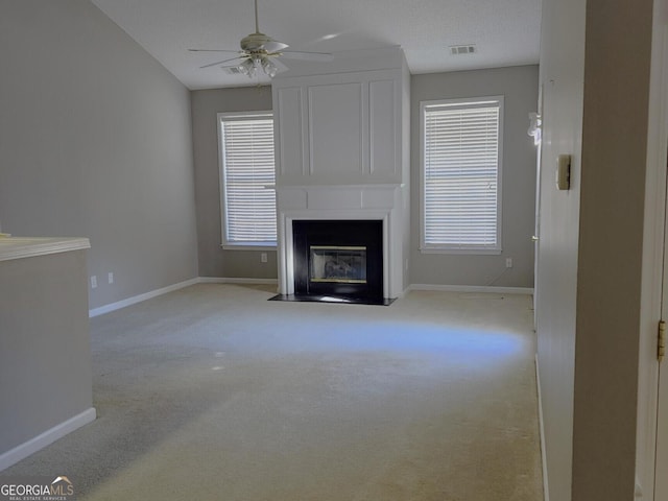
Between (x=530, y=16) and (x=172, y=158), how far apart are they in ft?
15.1

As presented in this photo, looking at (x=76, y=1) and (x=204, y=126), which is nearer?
(x=76, y=1)

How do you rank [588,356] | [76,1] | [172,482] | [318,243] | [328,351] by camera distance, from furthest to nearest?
1. [318,243]
2. [76,1]
3. [328,351]
4. [172,482]
5. [588,356]

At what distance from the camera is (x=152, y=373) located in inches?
148

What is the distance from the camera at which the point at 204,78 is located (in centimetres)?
704

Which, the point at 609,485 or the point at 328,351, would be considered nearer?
the point at 609,485

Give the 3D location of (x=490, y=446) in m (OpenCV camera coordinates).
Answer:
(0.76, 0.95, 2.58)

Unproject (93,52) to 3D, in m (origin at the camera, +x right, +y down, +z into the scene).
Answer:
(-2.54, -2.09, 5.59)

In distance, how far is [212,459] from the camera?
8.22 feet

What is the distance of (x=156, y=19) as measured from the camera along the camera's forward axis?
5691 mm

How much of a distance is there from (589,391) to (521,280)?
18.3ft

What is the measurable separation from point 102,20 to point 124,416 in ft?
14.9

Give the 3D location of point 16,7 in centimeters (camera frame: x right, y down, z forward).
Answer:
(-280, -214, 467)

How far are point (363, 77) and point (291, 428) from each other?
449 cm

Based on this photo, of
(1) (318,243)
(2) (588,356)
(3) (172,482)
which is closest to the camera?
(2) (588,356)

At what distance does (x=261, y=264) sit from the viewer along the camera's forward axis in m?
7.44

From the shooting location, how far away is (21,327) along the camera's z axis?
2.54m

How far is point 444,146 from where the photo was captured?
21.6ft

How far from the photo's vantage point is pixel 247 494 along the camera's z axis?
2.21 m

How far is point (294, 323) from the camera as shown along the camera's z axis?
16.9ft

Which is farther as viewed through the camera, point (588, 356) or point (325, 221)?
point (325, 221)

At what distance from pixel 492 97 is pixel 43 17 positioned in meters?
4.83

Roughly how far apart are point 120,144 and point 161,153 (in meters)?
0.80
